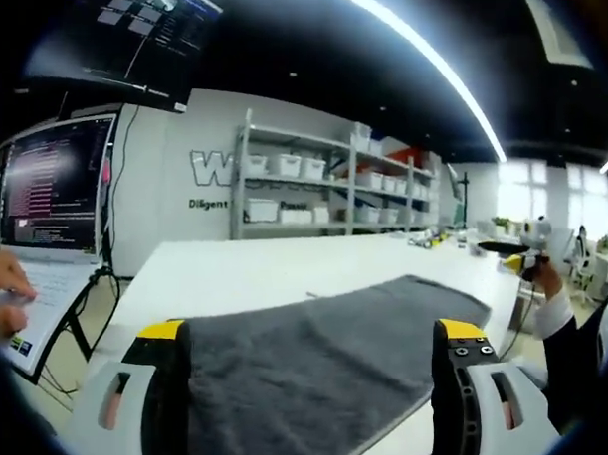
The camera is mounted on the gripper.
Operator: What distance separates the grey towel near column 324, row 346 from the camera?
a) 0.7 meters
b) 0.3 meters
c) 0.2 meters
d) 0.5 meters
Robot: b) 0.3 meters
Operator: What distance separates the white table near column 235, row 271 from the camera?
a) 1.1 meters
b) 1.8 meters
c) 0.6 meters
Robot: c) 0.6 meters
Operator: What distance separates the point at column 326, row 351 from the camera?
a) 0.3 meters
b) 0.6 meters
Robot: a) 0.3 meters
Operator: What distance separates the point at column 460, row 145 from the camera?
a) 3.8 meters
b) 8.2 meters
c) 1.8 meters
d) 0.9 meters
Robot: a) 3.8 meters
